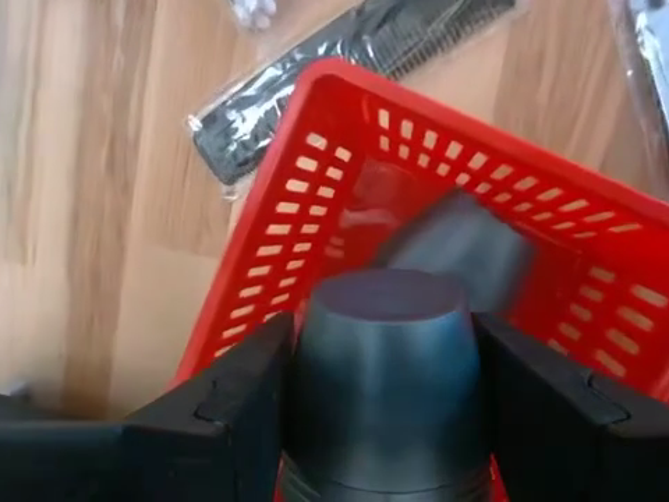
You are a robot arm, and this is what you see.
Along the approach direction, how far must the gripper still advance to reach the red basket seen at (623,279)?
Still 27 millimeters.
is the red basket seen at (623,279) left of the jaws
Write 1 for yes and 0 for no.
0
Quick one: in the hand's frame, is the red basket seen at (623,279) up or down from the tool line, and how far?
3 millimeters up.
